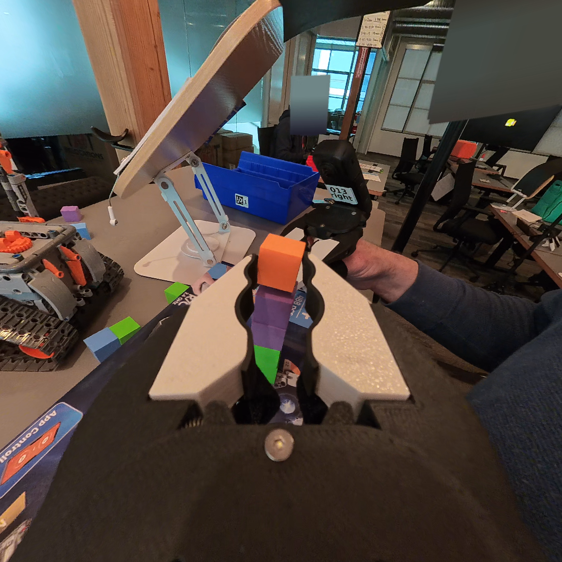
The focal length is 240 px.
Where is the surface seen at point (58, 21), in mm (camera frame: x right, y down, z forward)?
(-1432, -1667, 1517)

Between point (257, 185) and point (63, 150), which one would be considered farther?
point (63, 150)

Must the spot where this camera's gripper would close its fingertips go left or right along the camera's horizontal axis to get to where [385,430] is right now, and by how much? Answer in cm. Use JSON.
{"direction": "right", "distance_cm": 2.4}

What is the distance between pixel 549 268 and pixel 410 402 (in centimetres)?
213.2

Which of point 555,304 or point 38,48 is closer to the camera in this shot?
point 555,304

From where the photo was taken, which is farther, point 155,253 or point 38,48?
point 38,48

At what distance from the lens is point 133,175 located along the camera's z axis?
0.225 meters

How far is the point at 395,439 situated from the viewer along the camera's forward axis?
0.050 metres

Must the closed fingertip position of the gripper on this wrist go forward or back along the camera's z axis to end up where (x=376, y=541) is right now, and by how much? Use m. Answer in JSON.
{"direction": "back", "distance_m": 0.114}

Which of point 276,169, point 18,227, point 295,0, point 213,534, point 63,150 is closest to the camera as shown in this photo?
point 213,534

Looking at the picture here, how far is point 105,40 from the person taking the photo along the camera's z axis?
72.0cm

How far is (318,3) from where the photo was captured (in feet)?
1.127

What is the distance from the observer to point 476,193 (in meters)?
4.423

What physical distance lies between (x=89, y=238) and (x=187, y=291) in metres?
0.320

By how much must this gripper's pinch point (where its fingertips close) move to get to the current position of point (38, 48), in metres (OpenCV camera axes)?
(-1.524, -1.446, 1.330)

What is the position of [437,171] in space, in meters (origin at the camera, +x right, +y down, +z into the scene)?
(0.560, -0.392, 0.846)

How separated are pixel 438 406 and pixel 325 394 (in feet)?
0.095

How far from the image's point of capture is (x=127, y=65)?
2.438 feet

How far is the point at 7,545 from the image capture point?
0.408ft

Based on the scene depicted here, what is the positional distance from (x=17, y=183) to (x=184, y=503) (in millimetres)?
366

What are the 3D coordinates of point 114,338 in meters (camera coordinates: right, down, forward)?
(-0.188, 0.065, 0.267)

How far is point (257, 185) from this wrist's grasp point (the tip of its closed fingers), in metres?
0.469

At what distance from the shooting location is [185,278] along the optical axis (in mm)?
394

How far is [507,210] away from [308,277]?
126.24 inches

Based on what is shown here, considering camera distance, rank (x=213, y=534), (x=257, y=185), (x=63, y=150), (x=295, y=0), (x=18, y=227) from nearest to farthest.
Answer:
(x=213, y=534) → (x=18, y=227) → (x=295, y=0) → (x=257, y=185) → (x=63, y=150)

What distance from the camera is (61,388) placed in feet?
0.797

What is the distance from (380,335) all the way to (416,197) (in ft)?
3.409
